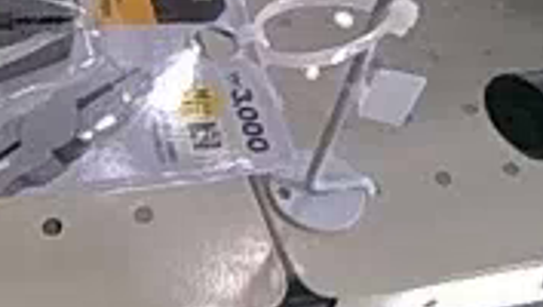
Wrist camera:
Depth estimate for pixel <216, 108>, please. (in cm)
About 14.6 cm.
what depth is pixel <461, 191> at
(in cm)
About 25.2 cm.
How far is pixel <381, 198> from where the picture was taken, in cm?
About 24.1 cm.
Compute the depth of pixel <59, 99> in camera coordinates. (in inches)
About 5.2 in.
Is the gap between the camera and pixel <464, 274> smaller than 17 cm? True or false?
False.
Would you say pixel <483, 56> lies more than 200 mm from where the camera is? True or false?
True.
